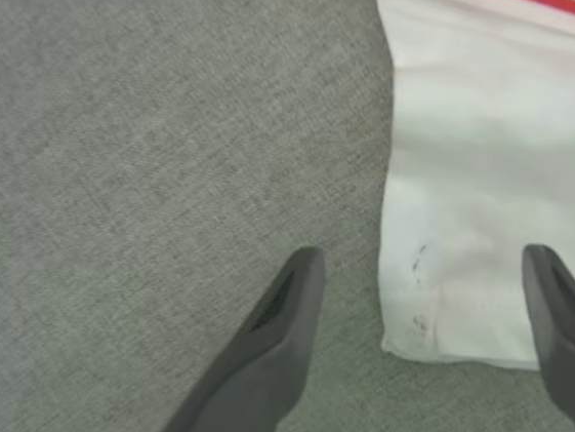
<question>When you look at this photo, can you tell me which of the two, the point at (x=524, y=68) or the point at (x=33, y=232), is positioned farther away from the camera that took it?</question>
<answer>the point at (x=33, y=232)</answer>
<question>Range to the point at (x=429, y=210)? Round it.</question>
<answer>12 centimetres</answer>
<question>What depth does the camera see the point at (x=48, y=237) at? Round it.</question>
<answer>16 centimetres</answer>
